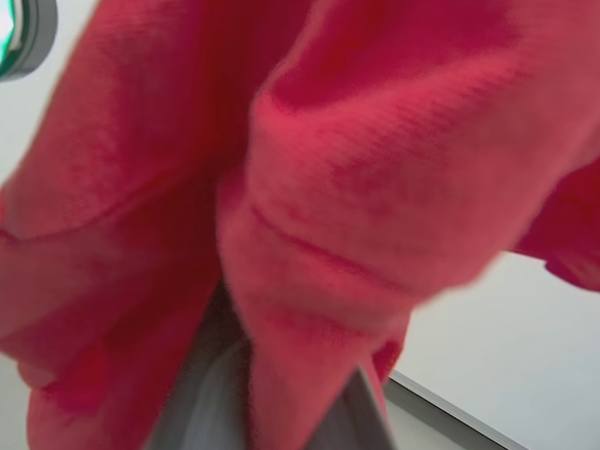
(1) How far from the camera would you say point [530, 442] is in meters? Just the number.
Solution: 0.818
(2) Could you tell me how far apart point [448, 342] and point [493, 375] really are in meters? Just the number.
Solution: 0.080
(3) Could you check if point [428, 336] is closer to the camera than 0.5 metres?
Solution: No.
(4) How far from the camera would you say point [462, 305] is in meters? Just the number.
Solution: 0.821
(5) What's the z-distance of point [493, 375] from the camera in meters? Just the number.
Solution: 0.823
